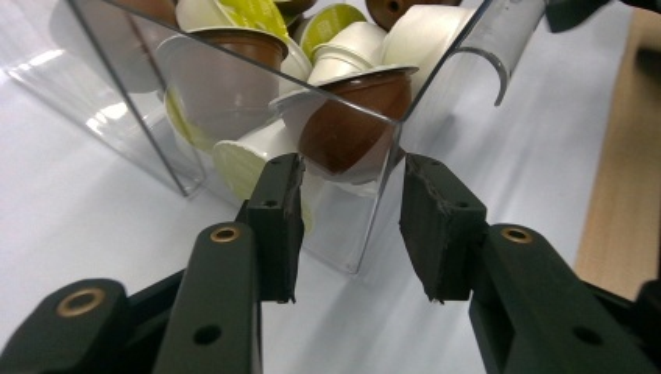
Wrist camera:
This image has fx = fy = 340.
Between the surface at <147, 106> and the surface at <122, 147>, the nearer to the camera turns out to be the surface at <147, 106>.
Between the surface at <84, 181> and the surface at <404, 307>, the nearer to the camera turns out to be the surface at <404, 307>.
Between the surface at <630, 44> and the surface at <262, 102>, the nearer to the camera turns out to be the surface at <262, 102>.
